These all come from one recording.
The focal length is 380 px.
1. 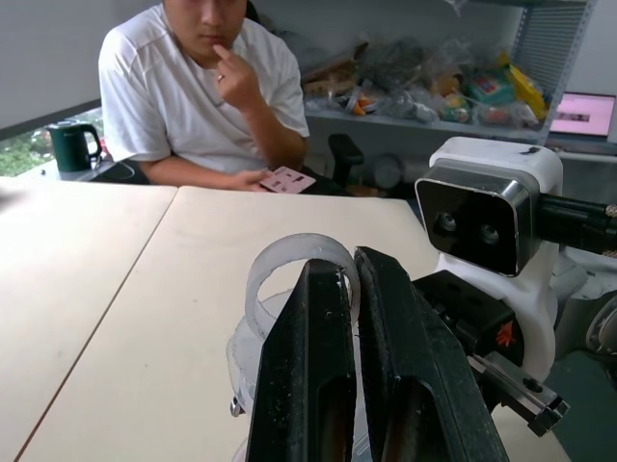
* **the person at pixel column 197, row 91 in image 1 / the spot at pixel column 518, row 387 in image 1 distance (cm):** 86.1
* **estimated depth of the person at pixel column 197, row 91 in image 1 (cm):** 83.9
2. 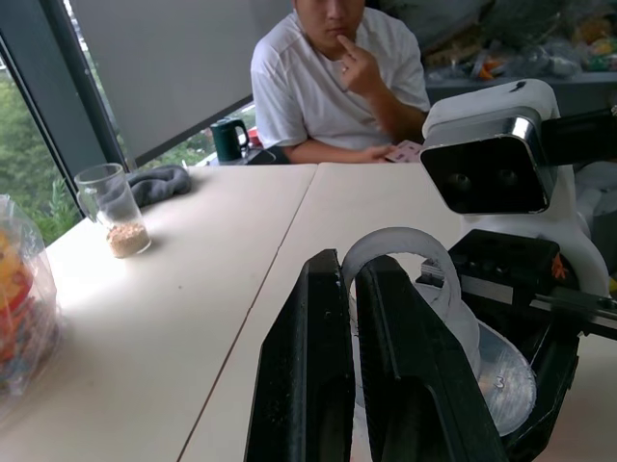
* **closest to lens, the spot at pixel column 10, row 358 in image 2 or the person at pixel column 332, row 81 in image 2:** spot at pixel column 10, row 358 in image 2
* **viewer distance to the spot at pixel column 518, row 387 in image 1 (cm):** 12.9
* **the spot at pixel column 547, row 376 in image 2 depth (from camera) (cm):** 13.0
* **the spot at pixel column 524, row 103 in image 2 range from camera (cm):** 12.9
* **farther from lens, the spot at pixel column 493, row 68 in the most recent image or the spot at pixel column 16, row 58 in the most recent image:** spot at pixel column 493, row 68 in the most recent image
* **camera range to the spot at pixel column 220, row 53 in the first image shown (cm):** 76.0
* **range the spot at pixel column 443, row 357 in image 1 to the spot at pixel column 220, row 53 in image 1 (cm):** 81.9
